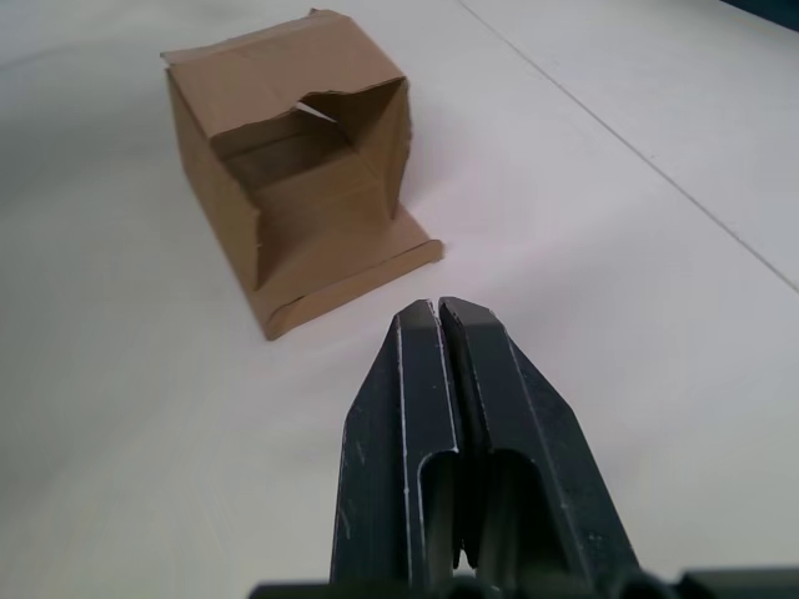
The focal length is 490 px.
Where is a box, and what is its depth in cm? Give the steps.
Position in the image: (301, 227)
Opposite edges: (268, 29), (345, 301)
Size in pixels = √((345 - 268)² + (301 - 29)²) = 283 px
Physical size ≈ 14.1 cm
Distance = focal length × physical size / size in pixels = 490 × 14.1 / 283 = 24.4 cm
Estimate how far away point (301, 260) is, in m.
0.24
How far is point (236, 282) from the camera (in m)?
0.24
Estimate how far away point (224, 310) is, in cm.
23.1
